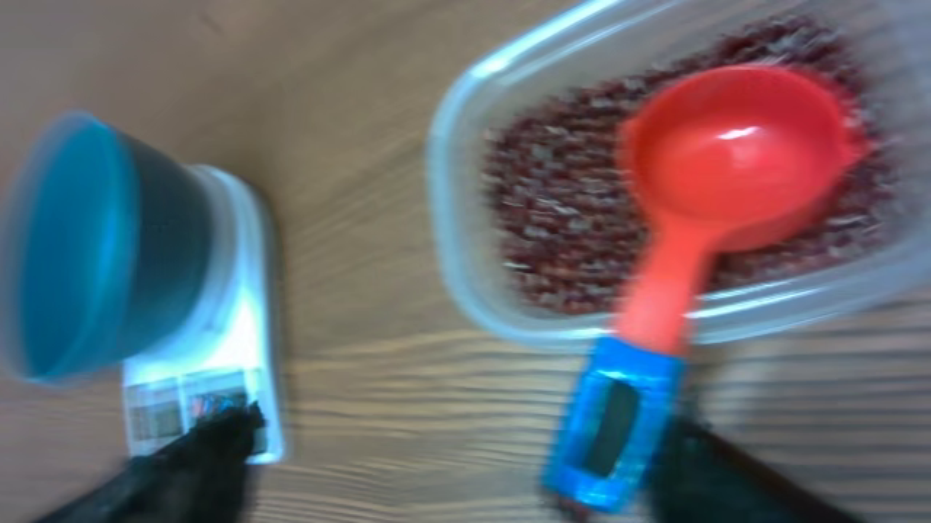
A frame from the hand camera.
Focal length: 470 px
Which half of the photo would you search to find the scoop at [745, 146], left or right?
right

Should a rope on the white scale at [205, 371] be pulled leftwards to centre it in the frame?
no

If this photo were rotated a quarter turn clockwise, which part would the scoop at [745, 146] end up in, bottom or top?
bottom

